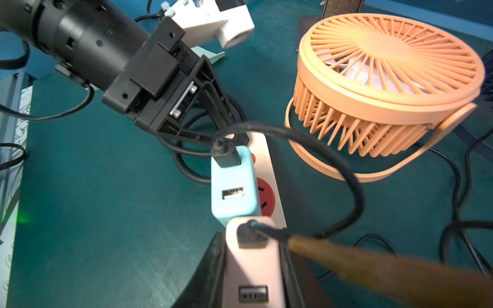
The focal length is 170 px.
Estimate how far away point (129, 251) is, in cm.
16.8
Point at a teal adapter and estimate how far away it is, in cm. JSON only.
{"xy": [234, 192], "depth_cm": 9.3}
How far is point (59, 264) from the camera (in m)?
0.165
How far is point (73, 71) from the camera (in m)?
0.144
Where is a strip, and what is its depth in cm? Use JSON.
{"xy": [269, 165], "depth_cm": 18.9}
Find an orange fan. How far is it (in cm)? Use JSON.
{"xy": [386, 79], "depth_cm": 13.9}
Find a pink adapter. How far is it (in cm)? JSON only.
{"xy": [253, 266], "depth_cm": 7.6}
